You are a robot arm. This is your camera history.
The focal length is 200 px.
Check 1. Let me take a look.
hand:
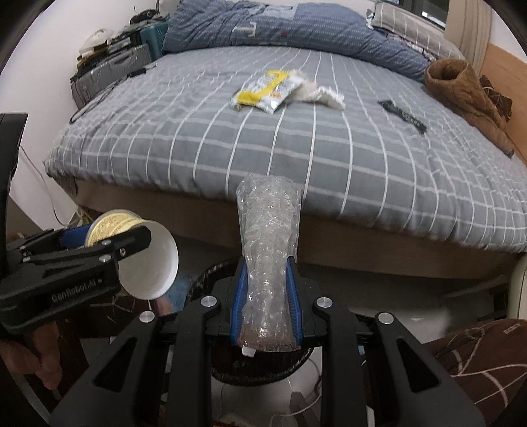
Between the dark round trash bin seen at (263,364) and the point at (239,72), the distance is 0.677 meters.
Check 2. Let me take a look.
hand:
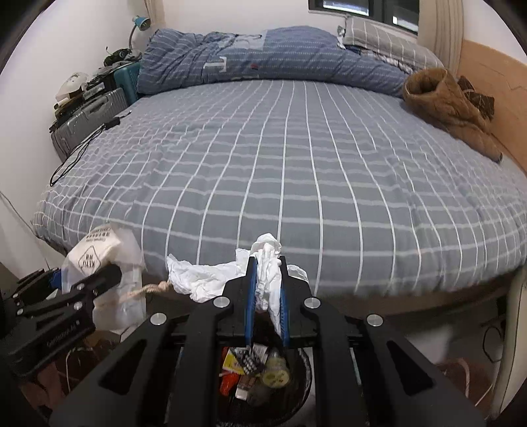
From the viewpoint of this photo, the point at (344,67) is 0.716 meters away.
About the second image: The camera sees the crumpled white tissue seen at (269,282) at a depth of 0.103 meters.
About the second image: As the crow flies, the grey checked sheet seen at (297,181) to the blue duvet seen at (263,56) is 0.821 meters.
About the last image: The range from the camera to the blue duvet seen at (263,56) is 0.736 meters.
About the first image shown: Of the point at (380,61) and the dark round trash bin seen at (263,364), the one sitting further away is the point at (380,61).
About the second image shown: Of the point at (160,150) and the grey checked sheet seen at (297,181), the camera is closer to the grey checked sheet seen at (297,181).
